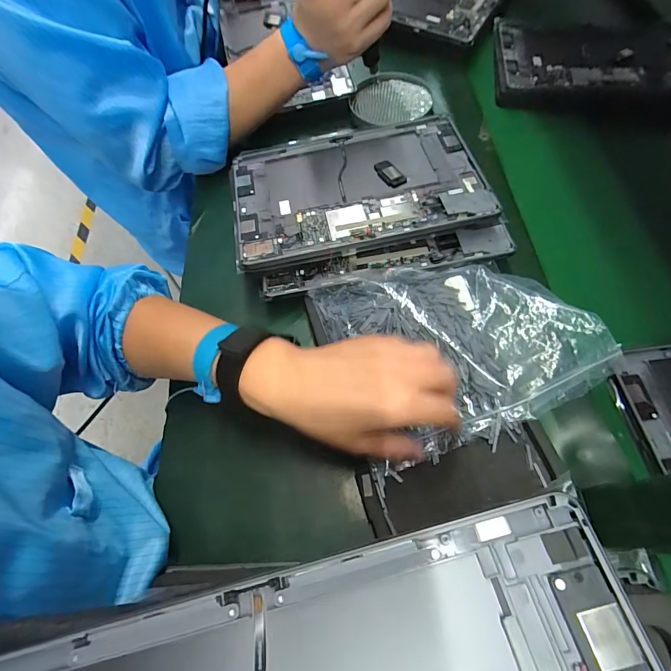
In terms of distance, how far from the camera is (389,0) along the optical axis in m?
0.398

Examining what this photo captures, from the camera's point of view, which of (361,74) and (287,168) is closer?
(287,168)

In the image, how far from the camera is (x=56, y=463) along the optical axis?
21.8 centimetres

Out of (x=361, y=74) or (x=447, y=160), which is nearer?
(x=447, y=160)

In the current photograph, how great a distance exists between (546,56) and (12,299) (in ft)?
2.349

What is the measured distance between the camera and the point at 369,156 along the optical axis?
1.392 ft

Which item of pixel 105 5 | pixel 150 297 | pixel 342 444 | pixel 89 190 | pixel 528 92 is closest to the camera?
pixel 342 444

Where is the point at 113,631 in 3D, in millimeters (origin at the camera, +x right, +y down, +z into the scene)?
(-83, 111, 142)

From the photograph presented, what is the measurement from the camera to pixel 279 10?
0.570 m

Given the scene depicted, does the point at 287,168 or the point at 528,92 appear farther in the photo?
the point at 528,92

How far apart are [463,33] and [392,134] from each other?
11.64 inches

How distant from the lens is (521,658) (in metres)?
0.129

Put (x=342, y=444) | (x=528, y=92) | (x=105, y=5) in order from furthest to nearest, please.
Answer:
(x=528, y=92)
(x=105, y=5)
(x=342, y=444)

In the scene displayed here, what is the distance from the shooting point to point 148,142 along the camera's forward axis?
16.78 inches

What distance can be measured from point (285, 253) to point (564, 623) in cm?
31.9

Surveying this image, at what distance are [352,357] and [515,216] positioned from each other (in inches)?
13.21

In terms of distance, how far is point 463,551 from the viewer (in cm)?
14.5

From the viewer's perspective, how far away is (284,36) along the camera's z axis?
41.3cm

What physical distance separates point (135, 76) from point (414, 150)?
0.296 m

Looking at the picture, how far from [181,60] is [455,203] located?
1.212ft

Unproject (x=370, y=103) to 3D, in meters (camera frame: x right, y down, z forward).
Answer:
(0.050, -0.334, 0.544)

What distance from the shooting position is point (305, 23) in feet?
1.303

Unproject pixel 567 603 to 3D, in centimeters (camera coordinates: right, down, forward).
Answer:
(8.1, 9.4, 13.2)
